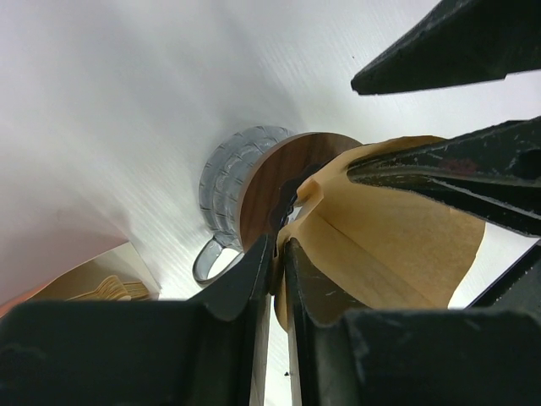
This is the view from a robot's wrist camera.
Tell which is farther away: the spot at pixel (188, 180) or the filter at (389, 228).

Looks like the spot at pixel (188, 180).

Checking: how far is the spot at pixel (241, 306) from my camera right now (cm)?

I'd say 7.4 cm.

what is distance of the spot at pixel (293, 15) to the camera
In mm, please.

266 mm from the camera.

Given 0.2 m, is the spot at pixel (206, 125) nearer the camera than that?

No.

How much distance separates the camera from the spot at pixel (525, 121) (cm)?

Close to 8.7 cm.

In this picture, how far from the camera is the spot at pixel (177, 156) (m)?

Somewhere near 0.263 m.

